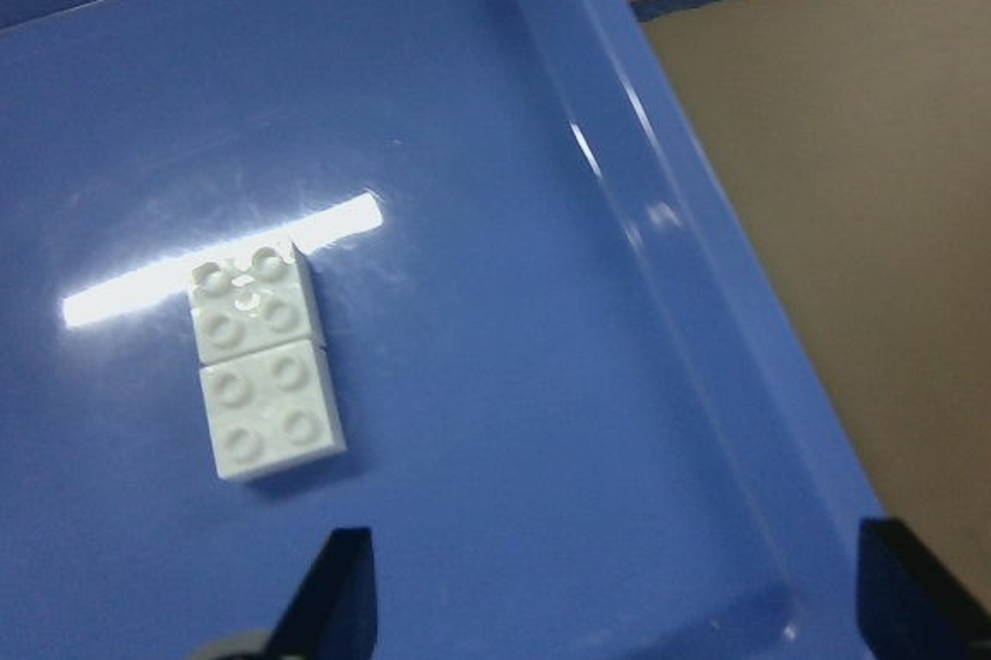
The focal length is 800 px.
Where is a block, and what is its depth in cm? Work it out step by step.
Location: (261, 364)
Opposite edges: (209, 428), (331, 393)
Apparent span = sqrt((331 - 209)**2 + (428 - 393)**2) = 127 px
Actual span ~ 3.4 cm
Depth = focal length * actual span / apparent span = 800 * 3.4 / 127 = 21.4 cm
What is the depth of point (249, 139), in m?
0.27
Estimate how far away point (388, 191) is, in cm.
26.7
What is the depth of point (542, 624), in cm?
22.8
